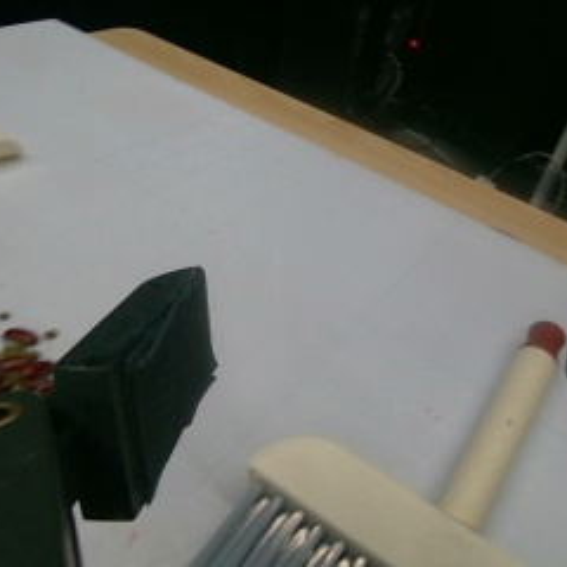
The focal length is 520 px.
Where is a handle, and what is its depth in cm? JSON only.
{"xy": [483, 466], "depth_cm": 24.3}
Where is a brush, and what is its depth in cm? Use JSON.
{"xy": [327, 513], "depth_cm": 19.6}
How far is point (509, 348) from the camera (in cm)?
30.7
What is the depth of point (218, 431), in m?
0.236
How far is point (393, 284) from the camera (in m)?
0.332
